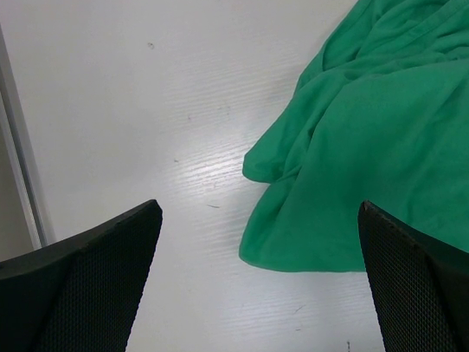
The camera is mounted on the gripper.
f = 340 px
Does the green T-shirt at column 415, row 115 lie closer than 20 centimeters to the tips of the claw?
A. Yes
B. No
A. Yes
